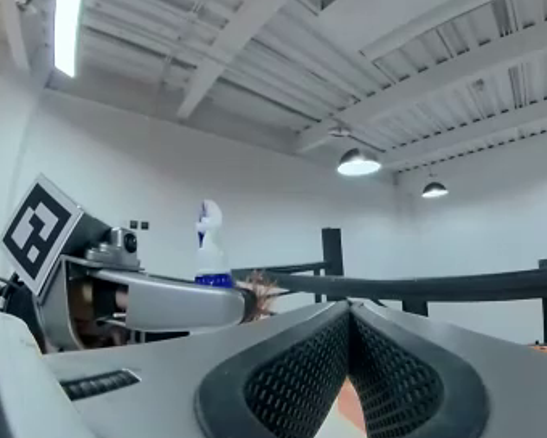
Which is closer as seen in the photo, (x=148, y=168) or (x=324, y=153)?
(x=148, y=168)

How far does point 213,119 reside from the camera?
4346 millimetres

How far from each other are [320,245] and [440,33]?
4659mm

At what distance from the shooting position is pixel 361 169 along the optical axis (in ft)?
11.79

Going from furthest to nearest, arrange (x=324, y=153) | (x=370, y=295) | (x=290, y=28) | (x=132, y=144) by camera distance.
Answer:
(x=324, y=153) > (x=132, y=144) > (x=290, y=28) > (x=370, y=295)

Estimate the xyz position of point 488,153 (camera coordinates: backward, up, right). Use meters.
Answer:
(-4.904, 1.699, 5.966)

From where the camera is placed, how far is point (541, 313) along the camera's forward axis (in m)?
3.92

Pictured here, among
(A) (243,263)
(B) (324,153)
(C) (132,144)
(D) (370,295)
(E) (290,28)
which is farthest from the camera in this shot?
(B) (324,153)

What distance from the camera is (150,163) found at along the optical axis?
12.628ft

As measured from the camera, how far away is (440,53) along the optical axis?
91.58 inches

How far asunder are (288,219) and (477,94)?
4.49m

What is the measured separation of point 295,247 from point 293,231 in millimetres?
336

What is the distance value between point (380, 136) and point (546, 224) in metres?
5.17

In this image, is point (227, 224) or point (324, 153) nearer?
point (227, 224)

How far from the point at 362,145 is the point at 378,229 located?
2.53 meters

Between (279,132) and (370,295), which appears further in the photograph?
(279,132)

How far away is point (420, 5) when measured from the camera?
142.1cm

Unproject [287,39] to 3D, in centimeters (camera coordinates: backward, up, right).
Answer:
(-266.4, 227.7, 3.9)

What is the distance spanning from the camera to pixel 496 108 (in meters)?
3.22

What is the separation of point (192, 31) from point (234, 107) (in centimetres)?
176.0

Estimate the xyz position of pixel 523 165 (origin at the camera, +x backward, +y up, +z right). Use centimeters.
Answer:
(-411.1, 121.5, 652.9)

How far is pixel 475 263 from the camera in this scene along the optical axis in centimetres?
545.7

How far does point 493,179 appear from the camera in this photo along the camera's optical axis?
15.996 ft
